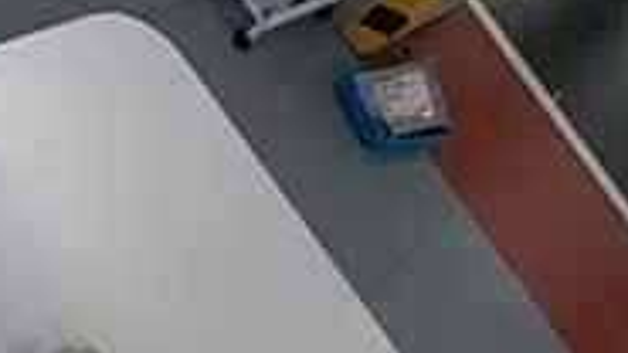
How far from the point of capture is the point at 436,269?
1.897 metres

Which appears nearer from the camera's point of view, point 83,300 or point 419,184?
point 83,300

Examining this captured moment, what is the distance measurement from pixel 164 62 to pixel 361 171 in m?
1.515

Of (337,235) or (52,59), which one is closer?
(52,59)

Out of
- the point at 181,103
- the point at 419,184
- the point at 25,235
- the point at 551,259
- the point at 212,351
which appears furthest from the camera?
the point at 551,259

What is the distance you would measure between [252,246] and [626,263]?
2.521m

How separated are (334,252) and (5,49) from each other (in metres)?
1.388

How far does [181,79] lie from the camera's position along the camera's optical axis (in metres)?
0.389

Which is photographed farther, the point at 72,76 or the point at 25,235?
the point at 72,76

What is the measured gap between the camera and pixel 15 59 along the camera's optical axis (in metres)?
0.322

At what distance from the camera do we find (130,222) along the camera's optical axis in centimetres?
32.4

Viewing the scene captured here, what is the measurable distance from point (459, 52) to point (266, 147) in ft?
3.698

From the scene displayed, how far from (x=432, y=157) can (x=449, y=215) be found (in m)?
0.189

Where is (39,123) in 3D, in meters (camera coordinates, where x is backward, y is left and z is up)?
(-0.315, 0.123, 0.024)

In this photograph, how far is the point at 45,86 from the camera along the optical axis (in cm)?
32.6

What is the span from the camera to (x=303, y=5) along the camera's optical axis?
1.919 m

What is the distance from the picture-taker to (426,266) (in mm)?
1879

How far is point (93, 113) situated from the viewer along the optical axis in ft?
1.110

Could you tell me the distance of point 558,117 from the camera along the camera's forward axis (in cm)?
286.8

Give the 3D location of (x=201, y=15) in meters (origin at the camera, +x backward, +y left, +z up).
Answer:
(-1.774, 0.274, 0.388)

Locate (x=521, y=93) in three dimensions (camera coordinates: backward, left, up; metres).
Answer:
(-2.749, -0.703, 0.286)

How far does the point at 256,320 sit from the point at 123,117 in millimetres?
117

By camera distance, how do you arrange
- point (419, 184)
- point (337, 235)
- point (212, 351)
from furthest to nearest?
point (419, 184), point (337, 235), point (212, 351)
